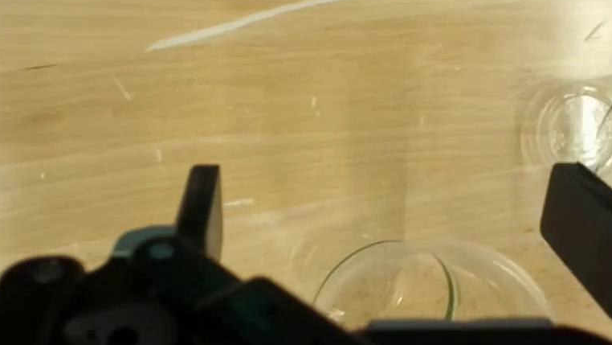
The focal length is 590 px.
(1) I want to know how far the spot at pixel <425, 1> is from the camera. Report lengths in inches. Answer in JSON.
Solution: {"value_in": 11.5}
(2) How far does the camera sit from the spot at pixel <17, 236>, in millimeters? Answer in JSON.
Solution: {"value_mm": 276}
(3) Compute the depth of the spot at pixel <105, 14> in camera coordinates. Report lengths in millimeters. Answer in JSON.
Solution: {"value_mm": 269}
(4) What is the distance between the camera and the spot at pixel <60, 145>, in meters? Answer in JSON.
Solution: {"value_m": 0.274}
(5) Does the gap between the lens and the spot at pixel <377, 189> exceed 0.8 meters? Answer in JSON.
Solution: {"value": false}
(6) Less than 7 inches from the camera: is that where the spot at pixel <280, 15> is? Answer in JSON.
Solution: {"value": false}
